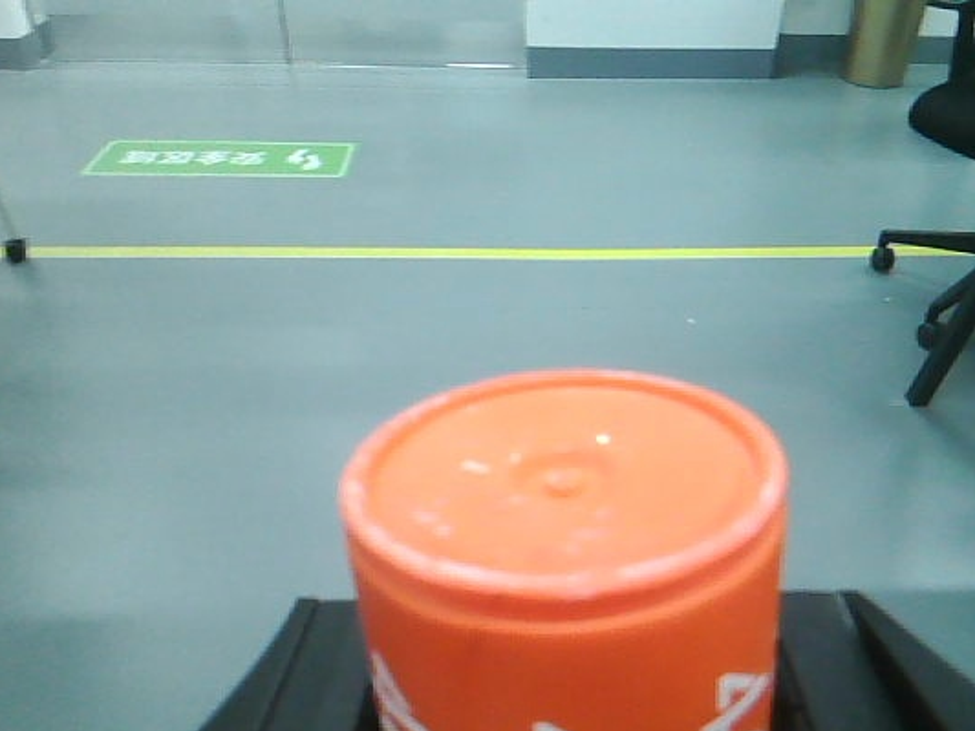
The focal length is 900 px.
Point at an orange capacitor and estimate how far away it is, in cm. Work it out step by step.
Pixel: (564, 534)
Opposite edges: (363, 623), (776, 623)
Size in the image = 776 - 363 = 413 px
Actual size ≈ 3.8 cm
Distance = focal length × actual size / size in the image = 900 × 3.8 / 413 = 8.3 cm
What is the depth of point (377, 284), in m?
2.16
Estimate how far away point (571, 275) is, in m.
2.24
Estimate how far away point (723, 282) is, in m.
2.23
